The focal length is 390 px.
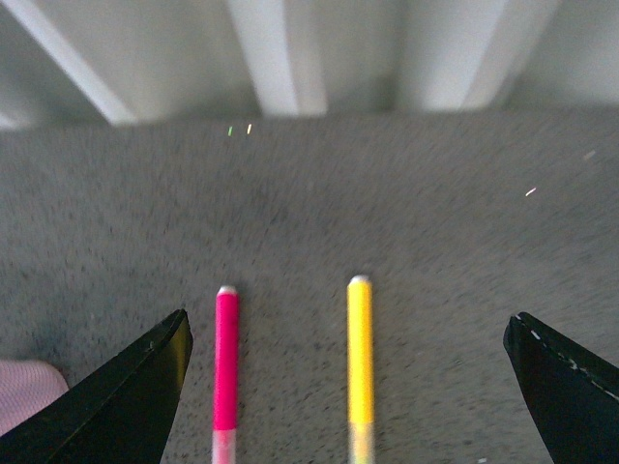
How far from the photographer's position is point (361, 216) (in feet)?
1.102

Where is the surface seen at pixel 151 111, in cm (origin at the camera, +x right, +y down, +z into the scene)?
(-14.9, -11.8, 36.0)

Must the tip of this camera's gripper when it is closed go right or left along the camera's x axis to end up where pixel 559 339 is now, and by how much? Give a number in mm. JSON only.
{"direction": "right", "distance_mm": 47}

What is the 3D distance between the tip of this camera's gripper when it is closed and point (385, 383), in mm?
198

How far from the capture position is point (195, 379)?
0.292m

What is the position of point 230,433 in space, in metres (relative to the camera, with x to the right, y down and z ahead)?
(-0.055, 0.136, 0.265)

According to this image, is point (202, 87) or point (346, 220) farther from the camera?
point (202, 87)

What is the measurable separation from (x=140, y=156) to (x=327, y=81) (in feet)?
0.672

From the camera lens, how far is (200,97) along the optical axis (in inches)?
14.69

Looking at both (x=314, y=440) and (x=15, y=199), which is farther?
(x=15, y=199)

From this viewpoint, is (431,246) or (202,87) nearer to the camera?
(431,246)

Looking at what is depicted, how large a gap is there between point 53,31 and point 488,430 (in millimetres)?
404

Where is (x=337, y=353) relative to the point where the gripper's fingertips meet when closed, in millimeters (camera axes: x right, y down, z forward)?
(12, 65, 187)

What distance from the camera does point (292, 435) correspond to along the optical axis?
0.876 ft

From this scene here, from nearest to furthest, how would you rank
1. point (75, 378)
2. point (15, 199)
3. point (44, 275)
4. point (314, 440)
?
point (314, 440) < point (75, 378) < point (44, 275) < point (15, 199)

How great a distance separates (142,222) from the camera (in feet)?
1.179

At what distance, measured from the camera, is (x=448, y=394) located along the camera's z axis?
266 millimetres

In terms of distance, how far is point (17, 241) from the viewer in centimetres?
36.8

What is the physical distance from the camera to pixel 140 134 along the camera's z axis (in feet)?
1.332

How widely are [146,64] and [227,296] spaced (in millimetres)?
208

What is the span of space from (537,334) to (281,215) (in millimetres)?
273

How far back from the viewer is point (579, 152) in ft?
1.112

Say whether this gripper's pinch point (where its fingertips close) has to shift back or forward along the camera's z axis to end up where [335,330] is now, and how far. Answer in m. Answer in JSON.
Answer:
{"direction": "forward", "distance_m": 0.195}

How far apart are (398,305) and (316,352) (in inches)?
2.84

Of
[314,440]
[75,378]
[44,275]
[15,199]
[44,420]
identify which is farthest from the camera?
[15,199]

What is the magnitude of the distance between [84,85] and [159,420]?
1.042 feet

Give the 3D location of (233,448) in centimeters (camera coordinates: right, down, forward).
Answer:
(-5.3, 14.6, 26.3)
